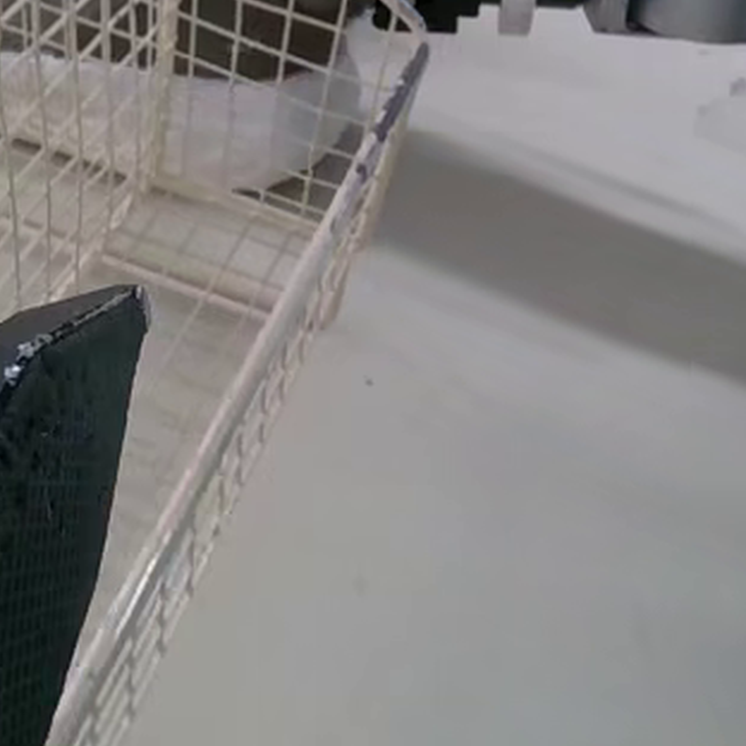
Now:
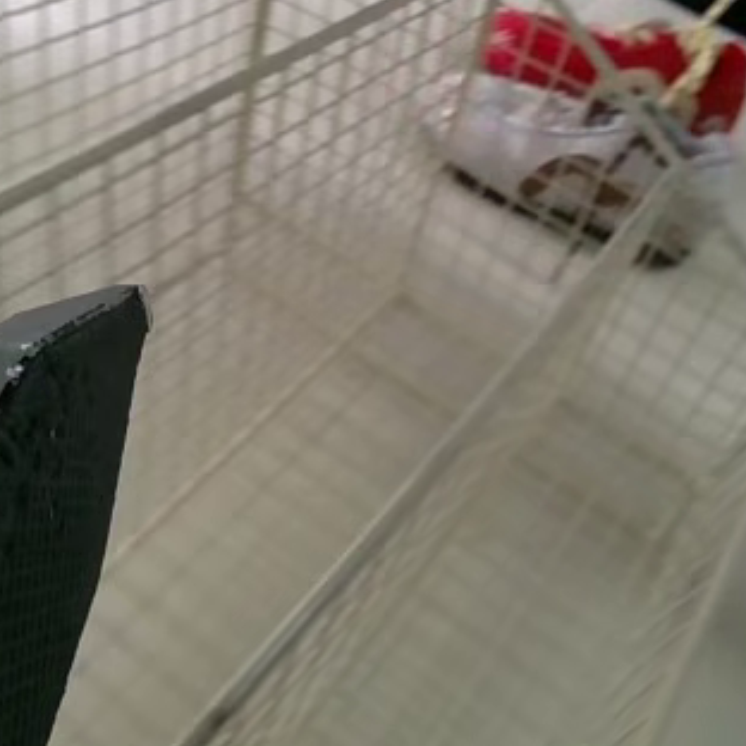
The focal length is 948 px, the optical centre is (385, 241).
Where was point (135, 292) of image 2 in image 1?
on the gripper
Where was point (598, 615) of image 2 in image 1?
[264, 424]
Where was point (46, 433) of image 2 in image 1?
on the gripper
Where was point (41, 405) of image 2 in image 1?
on the gripper
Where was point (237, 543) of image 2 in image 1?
out of view
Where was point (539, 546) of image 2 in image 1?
[186, 362]
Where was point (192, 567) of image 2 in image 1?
out of view
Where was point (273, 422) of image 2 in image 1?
out of view
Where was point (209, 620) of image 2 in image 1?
out of view
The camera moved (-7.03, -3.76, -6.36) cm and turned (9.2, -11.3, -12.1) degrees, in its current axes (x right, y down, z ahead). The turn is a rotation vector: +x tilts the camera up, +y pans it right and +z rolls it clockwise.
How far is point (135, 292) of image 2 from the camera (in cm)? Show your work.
Match in image 1: it moves with the camera, so can't triangulate
Depth ≈ 9.8 cm
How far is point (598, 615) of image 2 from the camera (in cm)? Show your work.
Match in image 1: (264, 424)
Lens distortion: small
Corrected for the turn = (264, 424) rotated by (-9.2, 11.3, 12.1) degrees = (396, 574)
Shift in x = 396 - 598 = -202 px
Pixels from centre = 396 - 385 = 11 px
Depth = (focal length · move right - pixels from centre · move ahead) / shift = (948 · (-7.03) - 11 · (-6.36)) / (-202) = (-6664.44 - (-69.96)) / (-202) = -6594.48 / (-202) = 32.6 cm
